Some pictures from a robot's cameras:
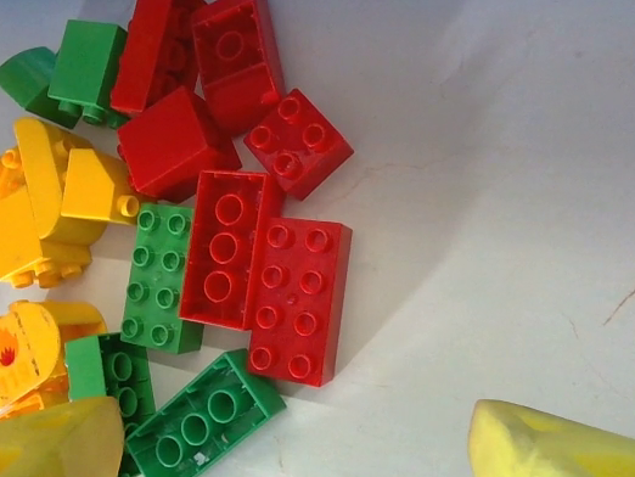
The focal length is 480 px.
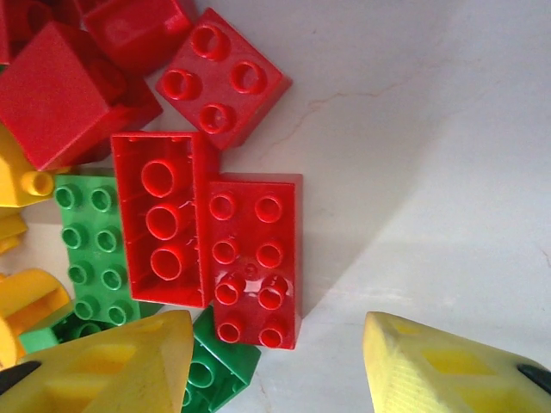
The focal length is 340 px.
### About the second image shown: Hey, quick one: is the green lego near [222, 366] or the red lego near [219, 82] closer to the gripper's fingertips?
the green lego

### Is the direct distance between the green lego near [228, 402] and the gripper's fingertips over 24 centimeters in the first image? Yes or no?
no

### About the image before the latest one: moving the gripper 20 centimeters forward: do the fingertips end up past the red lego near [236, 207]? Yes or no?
yes

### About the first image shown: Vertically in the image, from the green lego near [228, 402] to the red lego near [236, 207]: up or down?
up

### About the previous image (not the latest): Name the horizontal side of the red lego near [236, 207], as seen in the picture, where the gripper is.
right

